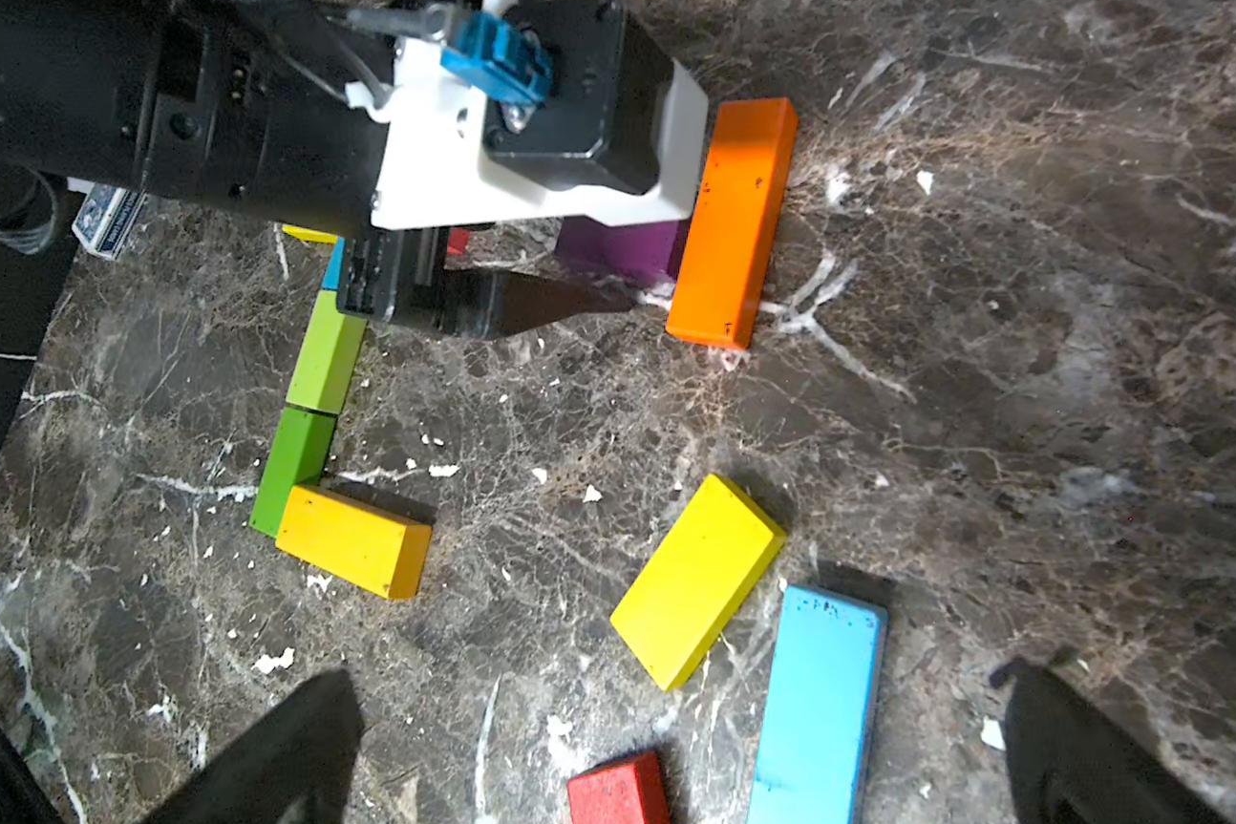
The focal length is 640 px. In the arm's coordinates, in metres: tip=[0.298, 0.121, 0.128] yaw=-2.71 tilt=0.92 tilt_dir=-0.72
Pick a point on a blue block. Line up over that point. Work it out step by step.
Blue block: pixel (825, 658)
Going straight down, the gripper lands at: (848, 652)
Offset right in the picture ≈ -0.007 m
Offset up in the picture ≈ -0.002 m
Picture right, in the arm's axes = (cos(yaw), sin(yaw)) = (cos(-2.71), sin(-2.71)) = (-0.908, -0.418)
Picture up, in the arm's axes = (-sin(yaw), cos(yaw)) = (0.418, -0.908)
Move = offset right · picture right + offset up · picture up = -0.007 · (-0.908, -0.418) + (-0.002) · (0.418, -0.908) = (0.006, 0.005) m
New position = tip + move = (0.298, 0.121) + (0.006, 0.005) = (0.304, 0.126) m
Distance to move = √(0.006² + 0.005²) = 0.008 m
Already lined up (within 0.02 m)? 0.008 < 0.02, so yes
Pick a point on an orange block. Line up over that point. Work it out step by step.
Orange block: pixel (756, 124)
Going straight down, the gripper lands at: (848, 652)
Offset right in the picture ≈ -0.017 m
Offset up in the picture ≈ 0.169 m
Picture right, in the arm's axes = (cos(yaw), sin(yaw)) = (cos(-2.71), sin(-2.71)) = (-0.908, -0.418)
Picture up, in the arm's axes = (-sin(yaw), cos(yaw)) = (0.418, -0.908)
Move = offset right · picture right + offset up · picture up = -0.017 · (-0.908, -0.418) + 0.169 · (0.418, -0.908) = (0.086, -0.146) m
New position = tip + move = (0.298, 0.121) + (0.086, -0.146) = (0.384, -0.025) m
Distance to move = √(0.086² + (-0.146)²) = 0.169 m
Already lined up (within 0.02 m)? 0.169 ≥ 0.02, so no
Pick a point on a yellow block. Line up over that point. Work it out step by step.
Yellow block: pixel (723, 542)
Going straight down, the gripper lands at: (848, 652)
Offset right in the picture ≈ -0.038 m
Offset up in the picture ≈ 0.028 m
Picture right, in the arm's axes = (cos(yaw), sin(yaw)) = (cos(-2.71), sin(-2.71)) = (-0.908, -0.418)
Picture up, in the arm's axes = (-sin(yaw), cos(yaw)) = (0.418, -0.908)
Move = offset right · picture right + offset up · picture up = -0.038 · (-0.908, -0.418) + 0.028 · (0.418, -0.908) = (0.046, -0.010) m
New position = tip + move = (0.298, 0.121) + (0.046, -0.010) = (0.344, 0.111) m
Distance to move = √(0.046² + (-0.010)²) = 0.047 m
Already lined up (within 0.02 m)? 0.047 ≥ 0.02, so no
